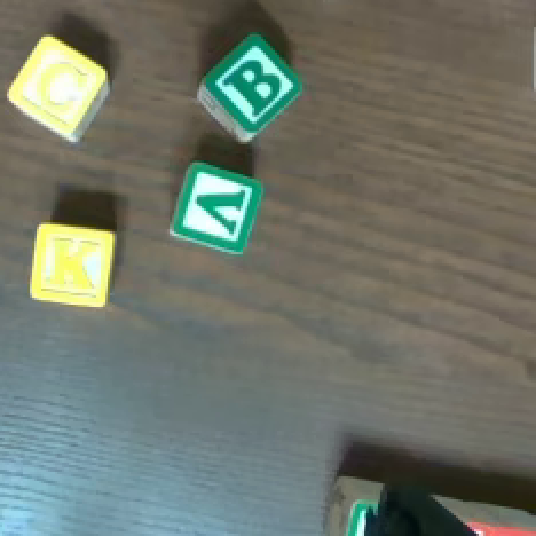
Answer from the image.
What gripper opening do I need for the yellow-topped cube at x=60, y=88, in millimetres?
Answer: Close to 33 mm.
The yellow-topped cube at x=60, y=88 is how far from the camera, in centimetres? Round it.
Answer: Depth: 29 cm.
